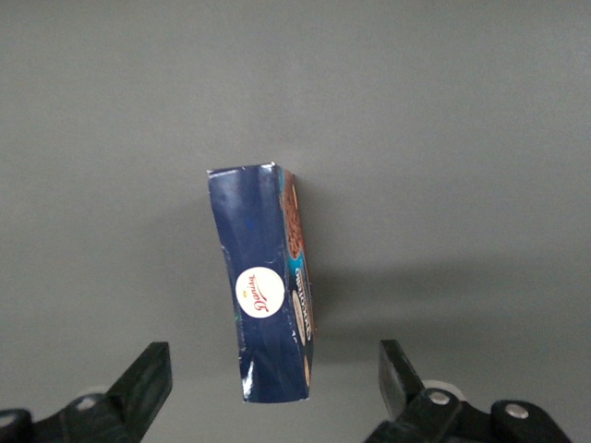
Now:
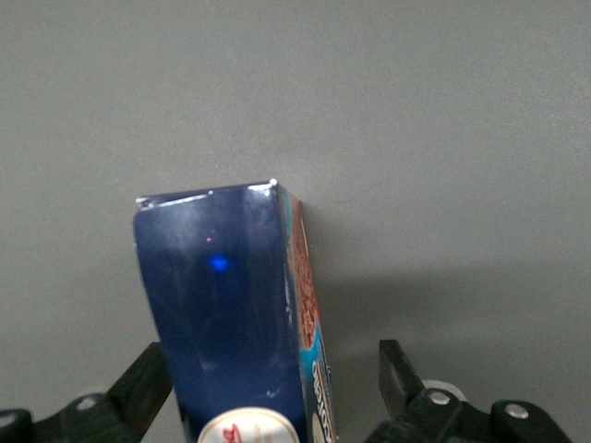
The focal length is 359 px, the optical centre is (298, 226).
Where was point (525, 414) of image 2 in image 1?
on the gripper
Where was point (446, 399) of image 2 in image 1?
on the gripper
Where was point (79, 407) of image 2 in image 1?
on the gripper
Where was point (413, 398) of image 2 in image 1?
on the gripper
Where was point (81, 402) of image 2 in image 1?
on the gripper
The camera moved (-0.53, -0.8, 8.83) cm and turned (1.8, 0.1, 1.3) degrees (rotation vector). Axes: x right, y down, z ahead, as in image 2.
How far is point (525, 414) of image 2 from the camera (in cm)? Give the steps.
Match in image 1: it moves with the camera, so can't triangulate
Estimated depth ~ 9.1 cm
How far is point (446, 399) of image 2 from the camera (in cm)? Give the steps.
Match in image 1: it moves with the camera, so can't triangulate
Estimated depth ~ 10.0 cm
